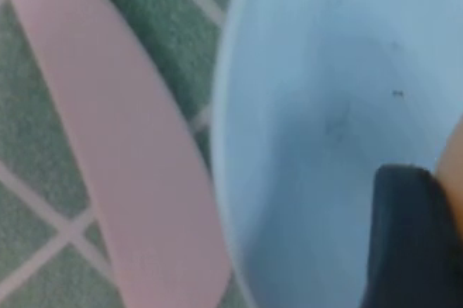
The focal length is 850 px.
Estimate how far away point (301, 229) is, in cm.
13.8
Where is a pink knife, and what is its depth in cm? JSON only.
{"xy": [132, 144], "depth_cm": 15.6}
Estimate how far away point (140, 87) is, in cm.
15.3
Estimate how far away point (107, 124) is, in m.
0.155
